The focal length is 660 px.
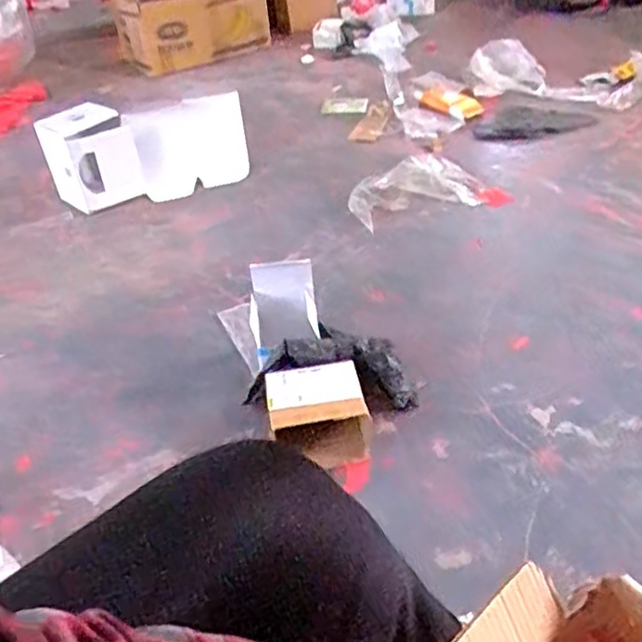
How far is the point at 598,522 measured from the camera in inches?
32.91

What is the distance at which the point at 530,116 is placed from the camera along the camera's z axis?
1709 mm

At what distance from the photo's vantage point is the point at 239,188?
151.7cm

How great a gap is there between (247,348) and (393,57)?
1290 millimetres

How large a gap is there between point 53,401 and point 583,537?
0.835 metres

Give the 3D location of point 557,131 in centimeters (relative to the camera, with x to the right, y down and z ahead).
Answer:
(59.7, -48.0, 167.7)

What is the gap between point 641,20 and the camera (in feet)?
7.124

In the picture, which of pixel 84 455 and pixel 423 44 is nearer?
pixel 84 455

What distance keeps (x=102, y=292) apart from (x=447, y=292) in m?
0.677

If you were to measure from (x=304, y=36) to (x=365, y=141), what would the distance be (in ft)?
2.610

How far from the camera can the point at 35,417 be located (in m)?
1.091

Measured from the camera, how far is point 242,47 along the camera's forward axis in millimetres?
2139

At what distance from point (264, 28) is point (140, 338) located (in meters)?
1.344

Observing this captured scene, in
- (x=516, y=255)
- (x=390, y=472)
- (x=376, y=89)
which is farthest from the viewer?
(x=376, y=89)

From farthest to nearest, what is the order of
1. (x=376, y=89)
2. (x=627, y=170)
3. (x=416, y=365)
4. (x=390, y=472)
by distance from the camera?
(x=376, y=89), (x=627, y=170), (x=416, y=365), (x=390, y=472)

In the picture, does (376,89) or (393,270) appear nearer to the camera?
(393,270)

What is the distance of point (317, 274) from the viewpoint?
1.193 m

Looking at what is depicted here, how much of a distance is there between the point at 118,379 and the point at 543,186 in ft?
3.183

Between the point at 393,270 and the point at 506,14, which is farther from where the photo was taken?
the point at 506,14

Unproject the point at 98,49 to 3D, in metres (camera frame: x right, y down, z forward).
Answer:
(-0.697, -0.851, 2.078)

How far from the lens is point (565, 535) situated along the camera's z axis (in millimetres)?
826

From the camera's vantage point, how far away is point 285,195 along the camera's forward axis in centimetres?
139.2

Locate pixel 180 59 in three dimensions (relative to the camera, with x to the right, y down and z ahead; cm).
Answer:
(-42.2, -78.4, 199.1)
